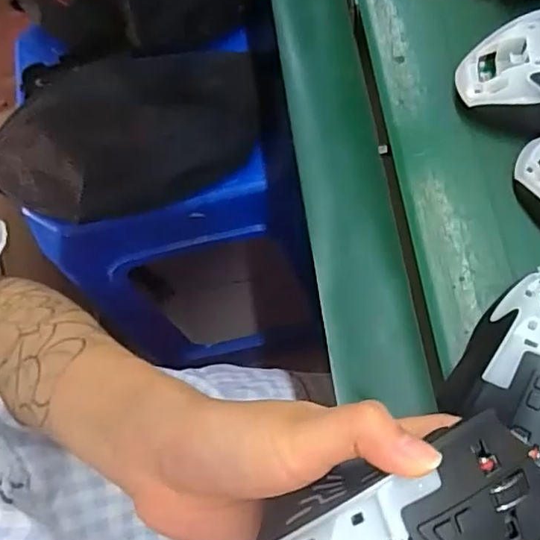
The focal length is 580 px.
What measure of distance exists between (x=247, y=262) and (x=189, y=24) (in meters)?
0.51

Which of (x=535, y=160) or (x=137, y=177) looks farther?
(x=137, y=177)

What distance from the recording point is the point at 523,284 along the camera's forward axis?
11.43 inches

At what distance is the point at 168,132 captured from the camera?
0.58m

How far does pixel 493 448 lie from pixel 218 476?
0.10m

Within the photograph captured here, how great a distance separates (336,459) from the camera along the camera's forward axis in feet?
0.66

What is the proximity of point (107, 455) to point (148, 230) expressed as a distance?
395 mm

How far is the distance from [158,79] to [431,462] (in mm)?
500

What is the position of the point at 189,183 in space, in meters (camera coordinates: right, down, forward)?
(-0.071, -0.084, 0.596)

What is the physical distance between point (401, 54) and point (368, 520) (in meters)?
0.30

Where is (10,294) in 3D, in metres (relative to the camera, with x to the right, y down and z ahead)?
(-0.145, 0.015, 0.374)

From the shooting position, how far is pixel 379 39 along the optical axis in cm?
39.1

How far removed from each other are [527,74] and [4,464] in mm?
348

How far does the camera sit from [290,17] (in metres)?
0.40

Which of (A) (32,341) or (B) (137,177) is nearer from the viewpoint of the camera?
(A) (32,341)

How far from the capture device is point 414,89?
36.9cm

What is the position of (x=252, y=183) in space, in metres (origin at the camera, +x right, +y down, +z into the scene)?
(-0.011, -0.086, 0.598)

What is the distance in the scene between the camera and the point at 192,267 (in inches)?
44.45

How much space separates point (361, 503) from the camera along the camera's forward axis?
19.7 cm

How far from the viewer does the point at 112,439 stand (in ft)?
0.82
